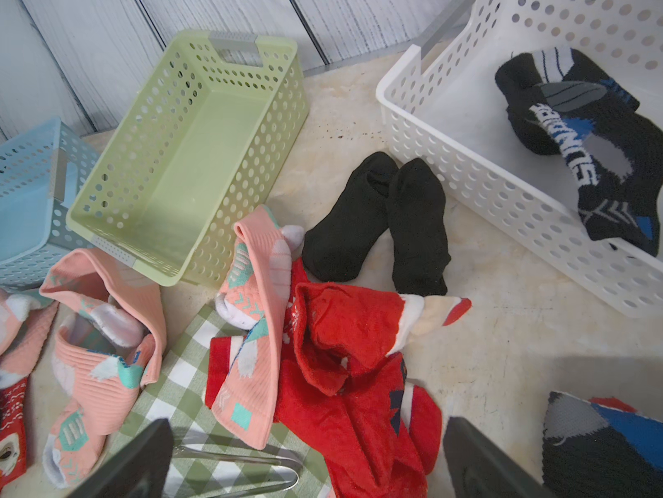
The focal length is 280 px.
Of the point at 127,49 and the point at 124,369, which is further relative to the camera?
the point at 127,49

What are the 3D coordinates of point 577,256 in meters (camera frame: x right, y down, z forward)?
(0.194, 0.006, 0.238)

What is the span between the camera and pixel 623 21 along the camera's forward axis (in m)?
0.29

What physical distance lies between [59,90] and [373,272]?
0.59m

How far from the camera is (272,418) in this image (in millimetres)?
228

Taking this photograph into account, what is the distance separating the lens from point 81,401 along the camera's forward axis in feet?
0.89

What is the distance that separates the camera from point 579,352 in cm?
25.0

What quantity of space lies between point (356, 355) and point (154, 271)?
0.21m

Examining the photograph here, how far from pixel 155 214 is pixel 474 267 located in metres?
0.42

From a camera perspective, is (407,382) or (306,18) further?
(306,18)

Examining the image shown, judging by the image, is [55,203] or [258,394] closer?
[258,394]

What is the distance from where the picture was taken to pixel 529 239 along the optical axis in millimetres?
267

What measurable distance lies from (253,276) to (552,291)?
287 millimetres

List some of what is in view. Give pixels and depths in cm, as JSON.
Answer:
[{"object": "white basket", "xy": [477, 181], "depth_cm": 25.7}, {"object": "black patterned sock", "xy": [589, 142], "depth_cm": 21.1}]

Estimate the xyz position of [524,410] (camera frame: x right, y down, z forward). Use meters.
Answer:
(0.163, 0.128, 0.244)

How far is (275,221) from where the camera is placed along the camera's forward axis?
1.013 ft

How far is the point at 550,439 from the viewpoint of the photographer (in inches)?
8.13

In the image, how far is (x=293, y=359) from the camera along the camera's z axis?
0.27m
